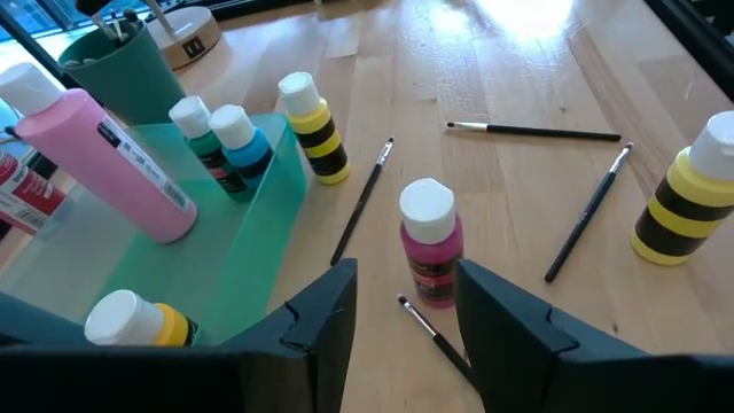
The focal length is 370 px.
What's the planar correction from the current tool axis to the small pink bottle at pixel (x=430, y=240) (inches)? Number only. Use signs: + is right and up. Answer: (1, -1)
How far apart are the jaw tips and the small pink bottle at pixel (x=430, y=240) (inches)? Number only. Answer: 3
